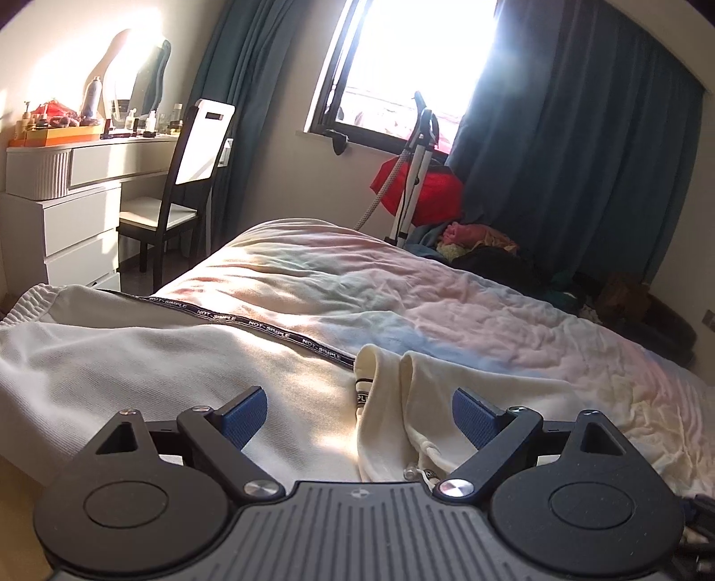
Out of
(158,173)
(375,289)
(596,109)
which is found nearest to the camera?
(375,289)

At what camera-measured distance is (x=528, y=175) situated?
4.973 feet

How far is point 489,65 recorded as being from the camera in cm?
128.9

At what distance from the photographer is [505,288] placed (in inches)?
31.15

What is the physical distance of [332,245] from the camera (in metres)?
0.658

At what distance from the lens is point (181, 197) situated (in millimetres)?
1610

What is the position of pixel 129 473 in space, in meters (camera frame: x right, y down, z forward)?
(-0.052, 0.036, 0.054)

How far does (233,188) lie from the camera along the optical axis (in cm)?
173.7

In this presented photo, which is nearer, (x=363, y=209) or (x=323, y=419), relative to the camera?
(x=323, y=419)

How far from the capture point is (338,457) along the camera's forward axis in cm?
23.0

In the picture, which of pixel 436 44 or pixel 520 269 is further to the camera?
pixel 436 44

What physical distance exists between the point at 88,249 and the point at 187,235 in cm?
88.9

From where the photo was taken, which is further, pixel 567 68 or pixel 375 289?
pixel 567 68

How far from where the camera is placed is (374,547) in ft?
0.148

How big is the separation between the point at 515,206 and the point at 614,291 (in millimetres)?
769

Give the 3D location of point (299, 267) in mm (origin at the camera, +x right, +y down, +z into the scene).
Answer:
(-102, -72, 541)

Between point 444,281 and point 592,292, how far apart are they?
1.589 m

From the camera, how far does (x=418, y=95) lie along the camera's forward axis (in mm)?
1096

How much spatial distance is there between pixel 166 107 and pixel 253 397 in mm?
1939

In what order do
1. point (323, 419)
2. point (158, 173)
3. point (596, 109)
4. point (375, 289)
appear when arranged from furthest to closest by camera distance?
point (596, 109) > point (158, 173) > point (375, 289) > point (323, 419)

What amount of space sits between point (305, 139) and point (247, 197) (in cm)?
48.8

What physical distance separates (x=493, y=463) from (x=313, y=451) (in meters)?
0.184

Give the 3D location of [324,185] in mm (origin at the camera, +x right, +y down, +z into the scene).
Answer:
(-206, -699, 1749)
